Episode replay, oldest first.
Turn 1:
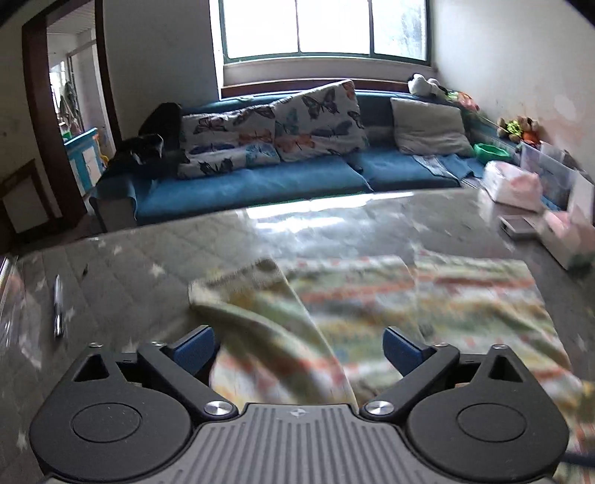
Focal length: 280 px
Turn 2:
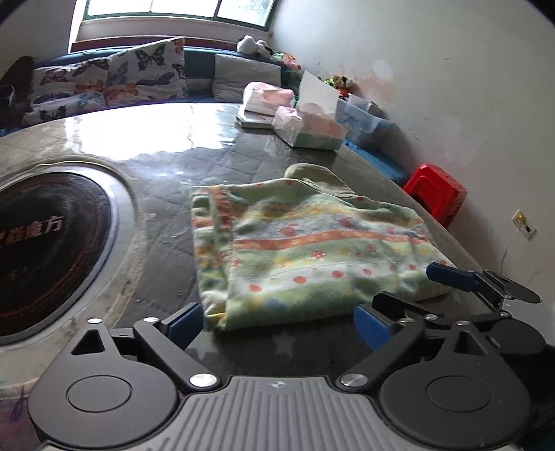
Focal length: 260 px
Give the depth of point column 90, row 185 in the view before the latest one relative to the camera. 249 centimetres, roughly.
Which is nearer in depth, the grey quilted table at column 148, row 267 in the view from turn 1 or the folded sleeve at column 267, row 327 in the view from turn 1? The folded sleeve, by the look of it.
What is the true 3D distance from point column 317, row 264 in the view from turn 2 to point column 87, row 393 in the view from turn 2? Close to 19 centimetres.
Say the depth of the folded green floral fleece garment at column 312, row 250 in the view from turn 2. The depth is 23 centimetres.
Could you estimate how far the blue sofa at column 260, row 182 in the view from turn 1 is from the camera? It's 128 centimetres away.
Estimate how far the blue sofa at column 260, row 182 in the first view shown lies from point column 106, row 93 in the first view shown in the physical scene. That's roughly 144 centimetres.
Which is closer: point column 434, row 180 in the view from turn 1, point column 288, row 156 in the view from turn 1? Point column 434, row 180 in the view from turn 1.
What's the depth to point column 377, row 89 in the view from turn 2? It's 158 centimetres away.
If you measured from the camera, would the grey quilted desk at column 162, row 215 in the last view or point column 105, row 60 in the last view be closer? The grey quilted desk at column 162, row 215 in the last view.
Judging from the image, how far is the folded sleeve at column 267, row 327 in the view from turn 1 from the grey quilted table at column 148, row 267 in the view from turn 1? I'd say 19 centimetres.
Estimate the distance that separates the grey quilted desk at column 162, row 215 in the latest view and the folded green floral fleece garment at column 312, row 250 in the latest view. It comes to 15 centimetres.
